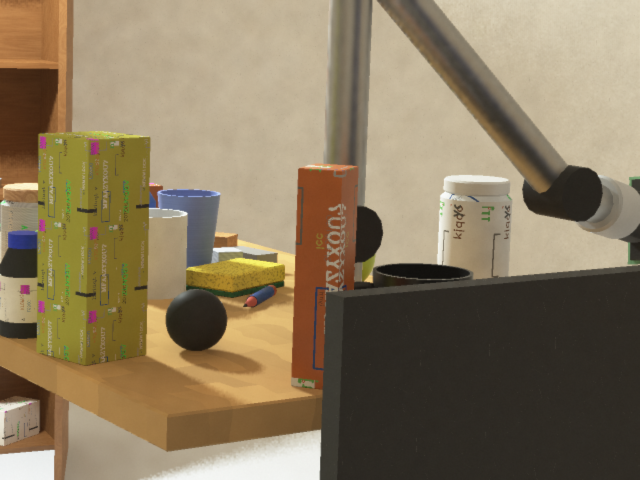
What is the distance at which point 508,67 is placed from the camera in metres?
4.308

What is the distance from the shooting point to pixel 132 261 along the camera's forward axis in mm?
1424

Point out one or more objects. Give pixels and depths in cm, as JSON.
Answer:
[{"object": "sponge", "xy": [235, 277], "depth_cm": 174.2}, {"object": "bottle", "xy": [19, 286], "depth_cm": 149.4}]

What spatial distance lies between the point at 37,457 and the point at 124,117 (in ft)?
3.115

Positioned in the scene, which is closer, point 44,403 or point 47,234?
point 47,234

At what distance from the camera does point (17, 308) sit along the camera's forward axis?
4.911ft

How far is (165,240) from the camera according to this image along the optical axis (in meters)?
1.714

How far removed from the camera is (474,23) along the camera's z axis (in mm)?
4246

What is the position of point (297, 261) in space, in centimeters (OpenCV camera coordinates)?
(-1.9, 1.8, 133.6)

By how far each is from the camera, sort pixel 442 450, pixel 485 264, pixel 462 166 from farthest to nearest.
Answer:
pixel 462 166, pixel 485 264, pixel 442 450

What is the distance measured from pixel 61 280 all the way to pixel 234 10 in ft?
8.606

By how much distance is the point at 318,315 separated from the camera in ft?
4.385

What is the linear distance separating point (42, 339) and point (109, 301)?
0.254 feet

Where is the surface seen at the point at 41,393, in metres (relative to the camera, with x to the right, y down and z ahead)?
(-0.605, 0.333, 3.493)

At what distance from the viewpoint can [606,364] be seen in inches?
45.66

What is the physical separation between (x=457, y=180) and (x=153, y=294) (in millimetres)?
346

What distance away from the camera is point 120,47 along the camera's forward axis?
12.664 ft

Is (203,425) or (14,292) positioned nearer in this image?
(203,425)
